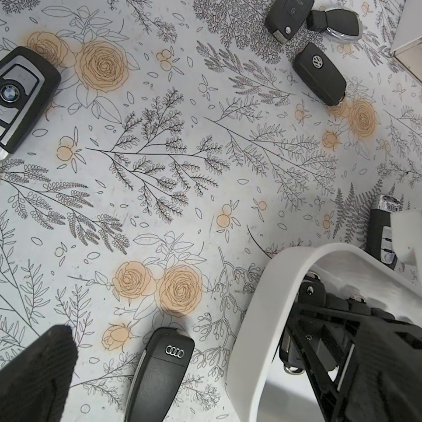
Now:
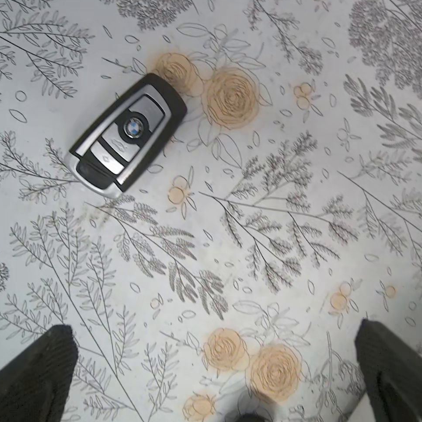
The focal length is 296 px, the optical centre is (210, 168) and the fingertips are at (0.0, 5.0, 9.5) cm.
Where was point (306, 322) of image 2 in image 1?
[199, 243]
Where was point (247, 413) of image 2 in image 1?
[160, 327]
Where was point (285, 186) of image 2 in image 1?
[162, 134]
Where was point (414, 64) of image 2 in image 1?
[248, 30]
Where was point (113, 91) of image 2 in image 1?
out of view
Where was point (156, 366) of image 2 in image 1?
[69, 308]
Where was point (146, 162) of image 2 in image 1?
[28, 123]
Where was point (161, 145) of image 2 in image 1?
[42, 109]
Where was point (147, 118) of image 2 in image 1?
[22, 84]
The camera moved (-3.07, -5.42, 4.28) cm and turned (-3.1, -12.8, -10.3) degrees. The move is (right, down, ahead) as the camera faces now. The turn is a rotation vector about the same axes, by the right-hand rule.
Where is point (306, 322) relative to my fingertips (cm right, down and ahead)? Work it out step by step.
Same point in image 1: (199, 243)
Lens distortion: small
With the camera's turn undone = (199, 243) rotated by (3.1, 12.8, 10.3) degrees = (253, 230)
Disparity in y = 230 - 322 = -92 px
Pixels from centre = 230 - 168 = 62 px
Depth = (focal length · move down - pixels from centre · move ahead) / disparity = (296 · (-5.42) - 62 · 4.28) / (-92) = (-1604.32 - 265.36) / (-92) = -1869.68 / (-92) = 20.3 cm
Right of the camera ≈ 6.5 cm
Down from the camera ≈ 9.9 cm
From the fingertips = (right, down, depth) - fingertips = (6.5, 9.9, 20.3) - (0.0, 5.0, 9.5) = (6.5, 4.9, 10.8) cm
Between the fingers? no
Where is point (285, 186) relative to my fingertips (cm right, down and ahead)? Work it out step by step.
Same point in image 1: (162, 134)
Lens distortion: small
With the camera's turn undone = (162, 134) rotated by (3.1, 12.8, 10.3) degrees = (236, 116)
Disparity in y = 116 - 186 = -70 px
Pixels from centre = 116 - 168 = -52 px
Depth = (focal length · move down - pixels from centre · move ahead) / disparity = (296 · (-5.42) - (-52) · 4.28) / (-70) = (-1604.32 - (-222.56)) / (-70) = -1381.76 / (-70) = 19.7 cm
Right of the camera = (x - centre x) · depth / focal length = (285 - 210) · 19.7 / 296 = 5.0 cm
Down from the camera = (y - centre y) · depth / focal length = (186 - 168) · 19.7 / 296 = 1.2 cm
From the fingertips = (right, down, depth) - fingertips = (5.0, 1.2, 19.7) - (0.0, 5.0, 9.5) = (5.0, -3.8, 10.2) cm
Between the fingers? no
